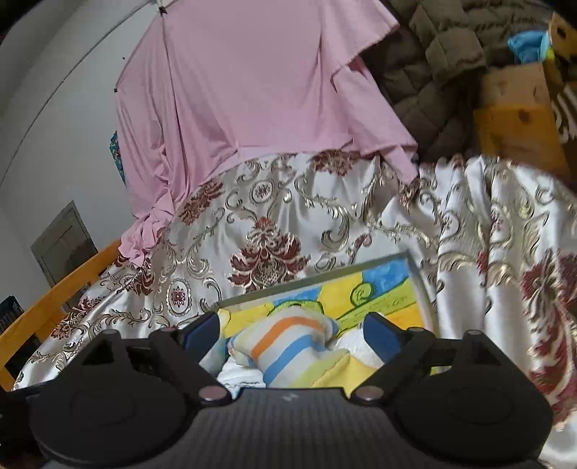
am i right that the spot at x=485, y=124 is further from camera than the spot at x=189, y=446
yep
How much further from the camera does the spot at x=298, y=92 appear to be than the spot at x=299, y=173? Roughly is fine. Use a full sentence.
From the camera, the spot at x=298, y=92 is more distant than the spot at x=299, y=173 by 0.27 m.
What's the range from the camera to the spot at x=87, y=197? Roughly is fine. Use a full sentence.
The distance between the lens and the spot at x=87, y=197 is 1.19 m.
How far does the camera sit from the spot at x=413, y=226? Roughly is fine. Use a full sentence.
The spot at x=413, y=226 appears at a camera distance of 0.42 m.
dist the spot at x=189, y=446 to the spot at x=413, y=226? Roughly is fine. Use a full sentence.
Measured in 3D, the distance from the spot at x=189, y=446 to the spot at x=413, y=226 is 0.45 m.
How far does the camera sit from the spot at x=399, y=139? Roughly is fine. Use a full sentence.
The distance between the lens and the spot at x=399, y=139 is 0.54 m.
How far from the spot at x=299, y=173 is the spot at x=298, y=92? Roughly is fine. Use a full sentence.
Measured point to point, the spot at x=298, y=92 and the spot at x=299, y=173 are 0.48 m apart.
